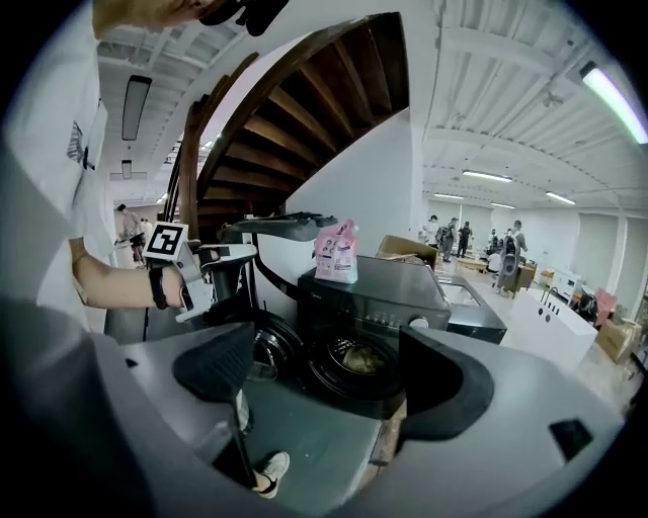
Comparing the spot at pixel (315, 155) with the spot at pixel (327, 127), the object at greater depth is the spot at pixel (315, 155).
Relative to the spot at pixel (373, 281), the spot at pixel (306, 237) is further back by 0.28 metres.
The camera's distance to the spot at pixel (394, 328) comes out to 0.46 metres.
